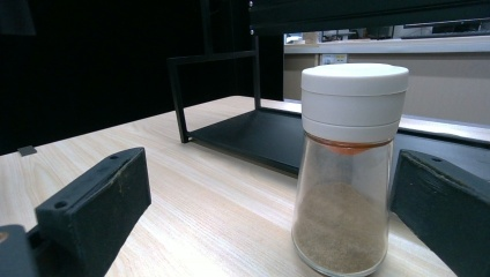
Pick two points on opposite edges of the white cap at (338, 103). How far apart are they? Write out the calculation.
Actual size: about 5.5 cm
Edge pixels: (302, 103), (402, 103)
Apparent size = 402 - 302 = 100 px
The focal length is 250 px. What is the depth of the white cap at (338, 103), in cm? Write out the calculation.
Depth = focal length * actual size / apparent size = 250 * 5.5 / 100 = 13.8 cm
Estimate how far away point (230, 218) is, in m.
0.236
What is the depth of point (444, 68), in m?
1.295
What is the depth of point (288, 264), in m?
0.185
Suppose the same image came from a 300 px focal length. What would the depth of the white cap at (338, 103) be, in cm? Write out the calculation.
Depth = focal length * actual size / apparent size = 300 * 5.5 / 100 = 16.5 cm
